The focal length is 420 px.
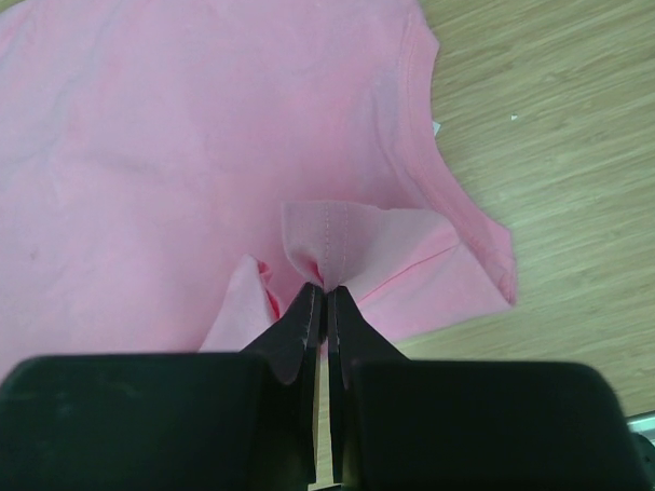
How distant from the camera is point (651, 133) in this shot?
0.283 m

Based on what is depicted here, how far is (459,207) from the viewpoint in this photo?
0.309m

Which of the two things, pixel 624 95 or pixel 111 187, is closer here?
pixel 624 95

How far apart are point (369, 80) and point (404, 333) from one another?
0.193 meters

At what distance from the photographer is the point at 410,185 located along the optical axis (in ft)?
1.030

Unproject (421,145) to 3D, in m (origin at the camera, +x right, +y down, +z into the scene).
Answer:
(0.069, -0.074, 0.308)

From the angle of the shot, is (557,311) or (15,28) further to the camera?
(15,28)

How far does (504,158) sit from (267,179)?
178 mm

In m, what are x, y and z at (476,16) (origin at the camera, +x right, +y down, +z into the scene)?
(0.104, -0.160, 0.291)

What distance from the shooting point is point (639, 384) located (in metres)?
0.306

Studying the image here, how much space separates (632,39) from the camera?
0.277 m

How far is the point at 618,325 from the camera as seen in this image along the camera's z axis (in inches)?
11.92

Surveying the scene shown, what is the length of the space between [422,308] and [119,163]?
0.273 meters

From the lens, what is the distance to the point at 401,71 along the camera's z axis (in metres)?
0.304

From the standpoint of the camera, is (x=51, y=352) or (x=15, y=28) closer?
(x=15, y=28)

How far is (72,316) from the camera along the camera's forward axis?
381 millimetres

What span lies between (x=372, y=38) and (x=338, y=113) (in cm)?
5.9

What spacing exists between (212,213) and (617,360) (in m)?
0.330

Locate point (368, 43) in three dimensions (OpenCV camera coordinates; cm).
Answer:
(3.0, -14.7, 30.6)

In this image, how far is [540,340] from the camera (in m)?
0.314

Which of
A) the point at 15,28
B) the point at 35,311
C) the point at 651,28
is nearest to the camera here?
the point at 651,28

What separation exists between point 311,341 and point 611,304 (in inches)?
11.67

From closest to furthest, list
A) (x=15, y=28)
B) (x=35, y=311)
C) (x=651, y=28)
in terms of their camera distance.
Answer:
(x=651, y=28) → (x=15, y=28) → (x=35, y=311)
